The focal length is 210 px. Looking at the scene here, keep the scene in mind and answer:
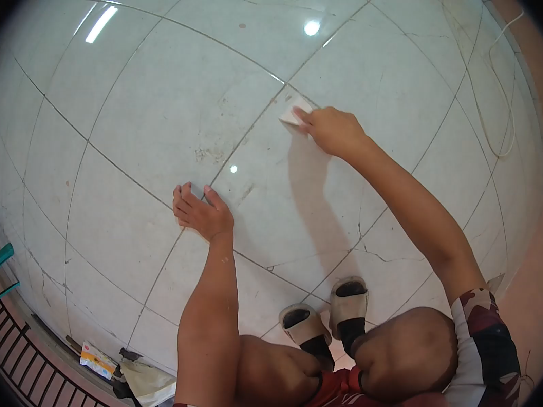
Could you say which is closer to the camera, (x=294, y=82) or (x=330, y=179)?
(x=294, y=82)

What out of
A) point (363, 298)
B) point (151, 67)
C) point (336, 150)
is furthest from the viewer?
point (363, 298)

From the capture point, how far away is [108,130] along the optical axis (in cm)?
41.6

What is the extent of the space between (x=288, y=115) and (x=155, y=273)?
56.7 centimetres

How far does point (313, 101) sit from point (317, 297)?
53.9 cm

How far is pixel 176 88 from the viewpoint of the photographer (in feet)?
1.30

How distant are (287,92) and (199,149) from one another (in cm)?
23.8

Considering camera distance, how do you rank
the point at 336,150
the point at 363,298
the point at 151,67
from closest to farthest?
the point at 336,150 < the point at 151,67 < the point at 363,298

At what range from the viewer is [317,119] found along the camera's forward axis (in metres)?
0.34

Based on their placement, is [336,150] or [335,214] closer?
[336,150]

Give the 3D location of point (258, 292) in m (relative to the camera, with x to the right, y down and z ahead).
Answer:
(-0.037, 0.254, 0.563)

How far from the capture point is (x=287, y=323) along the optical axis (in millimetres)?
567

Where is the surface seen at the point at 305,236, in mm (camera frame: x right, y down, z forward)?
(86, 84, 522)

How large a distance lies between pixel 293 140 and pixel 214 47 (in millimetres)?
299

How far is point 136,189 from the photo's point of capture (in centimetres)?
46.8

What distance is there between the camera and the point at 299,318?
0.56m

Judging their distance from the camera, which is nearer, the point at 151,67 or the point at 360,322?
the point at 151,67

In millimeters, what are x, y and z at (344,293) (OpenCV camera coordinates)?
(213, 263, 544)

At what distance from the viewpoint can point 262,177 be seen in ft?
1.57

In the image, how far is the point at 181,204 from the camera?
1.438ft

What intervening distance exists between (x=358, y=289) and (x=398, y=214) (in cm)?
35.7

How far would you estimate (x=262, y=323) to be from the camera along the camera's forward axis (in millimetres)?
590

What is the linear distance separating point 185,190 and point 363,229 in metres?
0.46
